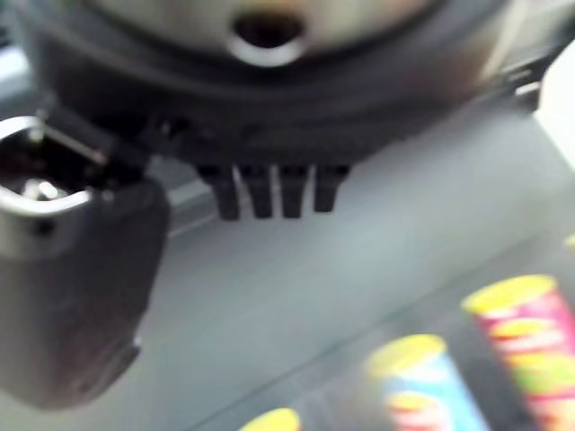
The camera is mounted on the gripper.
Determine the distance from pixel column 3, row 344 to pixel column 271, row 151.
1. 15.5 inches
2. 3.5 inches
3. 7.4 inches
2
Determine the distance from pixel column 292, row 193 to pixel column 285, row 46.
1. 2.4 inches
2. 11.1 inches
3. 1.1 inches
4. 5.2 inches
1
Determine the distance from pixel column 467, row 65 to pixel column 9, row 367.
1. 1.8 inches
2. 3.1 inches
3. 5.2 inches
3
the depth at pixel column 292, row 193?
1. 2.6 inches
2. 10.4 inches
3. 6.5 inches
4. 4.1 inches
4
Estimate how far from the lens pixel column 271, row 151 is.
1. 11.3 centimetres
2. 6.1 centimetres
2
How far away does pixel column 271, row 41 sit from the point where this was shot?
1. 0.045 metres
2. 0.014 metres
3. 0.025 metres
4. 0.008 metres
1
